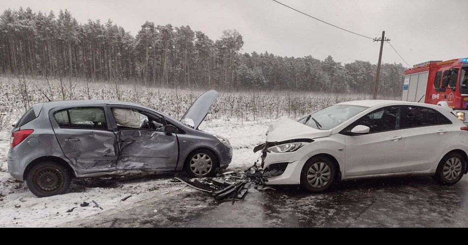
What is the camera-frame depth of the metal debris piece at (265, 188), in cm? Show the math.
Edges: (254, 187), (275, 189)
Real span across the view ~ 39.0 cm
Span in pixels = sqrt((275 - 254)**2 + (189 - 187)**2) = 21 px
Focal length ~ 260 px
Depth = focal length * real span / span in pixels = 260 * 39.0 / 21 = 482.9 cm
